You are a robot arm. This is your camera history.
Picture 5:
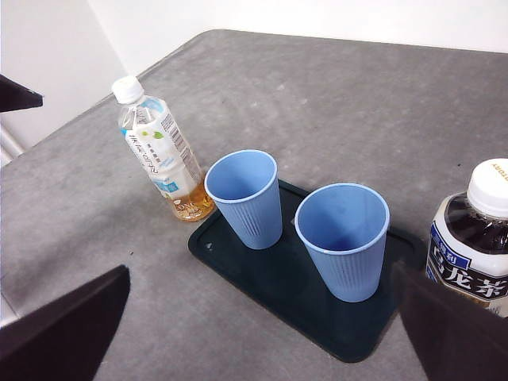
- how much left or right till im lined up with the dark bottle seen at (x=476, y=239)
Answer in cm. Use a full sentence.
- The side offset from the fingertips to the dark bottle seen at (x=476, y=239) works out to 12.2 cm to the right.
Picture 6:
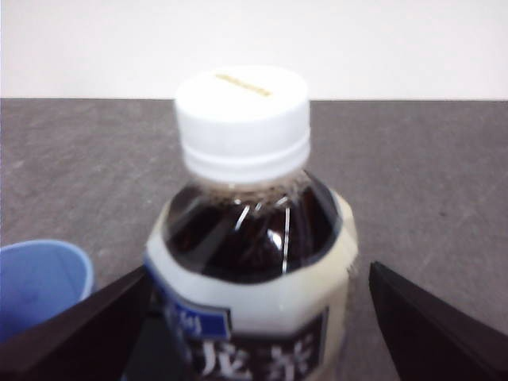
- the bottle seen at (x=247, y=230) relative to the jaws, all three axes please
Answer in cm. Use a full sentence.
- The hand-frame displacement from the fingertips to the bottle seen at (x=247, y=230) is 0.4 cm to the left, 3.3 cm up and 3.0 cm back.
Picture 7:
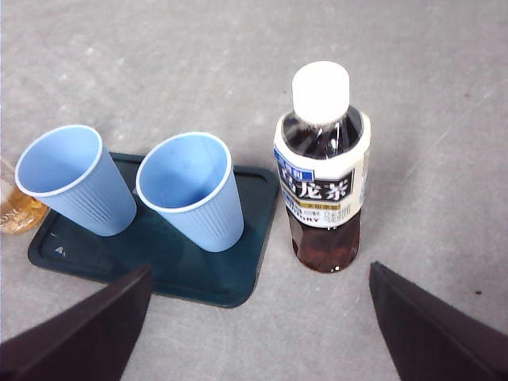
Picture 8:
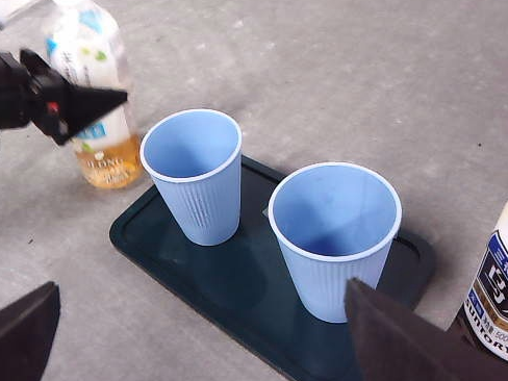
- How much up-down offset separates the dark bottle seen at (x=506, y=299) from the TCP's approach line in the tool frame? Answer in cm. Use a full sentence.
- The up/down offset of the dark bottle seen at (x=506, y=299) from the tool axis, in the tool frame, is 5.4 cm down.
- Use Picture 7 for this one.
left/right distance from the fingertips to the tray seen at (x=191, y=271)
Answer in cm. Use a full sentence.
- The off-center distance of the tray seen at (x=191, y=271) from the gripper centerline is 7.1 cm to the left.
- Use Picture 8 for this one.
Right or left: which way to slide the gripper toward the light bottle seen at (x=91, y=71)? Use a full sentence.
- To line up with the light bottle seen at (x=91, y=71), the gripper must shift left.
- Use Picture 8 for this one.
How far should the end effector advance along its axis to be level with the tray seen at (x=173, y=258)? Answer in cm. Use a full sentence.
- The forward distance from the fingertips along the tool axis to the tray seen at (x=173, y=258) is 27.9 cm.
